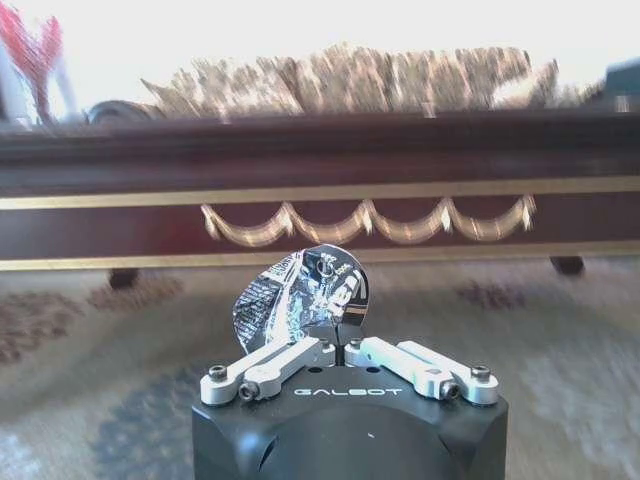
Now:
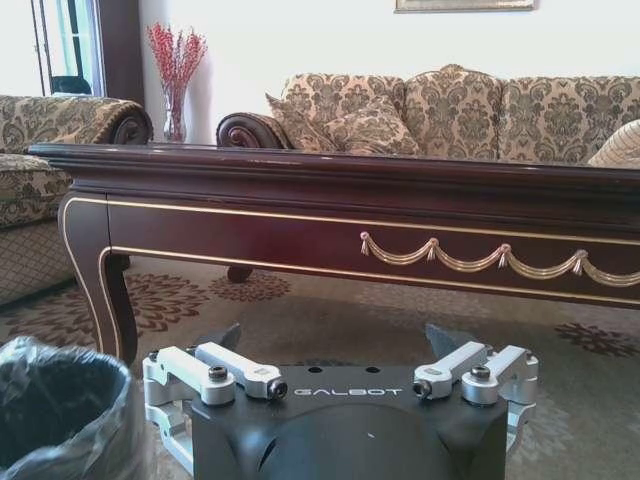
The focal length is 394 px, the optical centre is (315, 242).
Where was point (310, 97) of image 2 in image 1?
[196, 81]
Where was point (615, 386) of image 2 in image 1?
[510, 340]
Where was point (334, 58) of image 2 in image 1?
[219, 38]
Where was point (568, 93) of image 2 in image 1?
[451, 64]
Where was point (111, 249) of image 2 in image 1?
out of view
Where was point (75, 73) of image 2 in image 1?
out of view
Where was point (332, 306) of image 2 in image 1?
[229, 301]
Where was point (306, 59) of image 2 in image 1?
[189, 40]
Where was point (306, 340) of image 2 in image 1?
[194, 344]
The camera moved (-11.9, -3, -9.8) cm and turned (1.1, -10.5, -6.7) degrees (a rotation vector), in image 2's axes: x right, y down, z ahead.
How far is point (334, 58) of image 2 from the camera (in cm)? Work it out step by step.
Same point in image 1: (219, 38)
Lens distortion: small
Corrected for the turn = (219, 38) rotated by (-1.1, 10.5, 6.7) degrees = (316, 46)
Shift in x = 316 - 334 = -18 px
Pixels from centre = 316 - 315 = 1 px
Depth = (focal length × move right - pixels from centre × move ahead) / shift = (394 × (-11.9) - 1 × (-9.8)) / (-18) = (-4688.6 - (-9.8)) / (-18) = -4678.8 / (-18) = 259.9 cm
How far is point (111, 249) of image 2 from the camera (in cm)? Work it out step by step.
Same point in image 1: out of view, so can't triangulate
Depth ≈ 77.9 cm
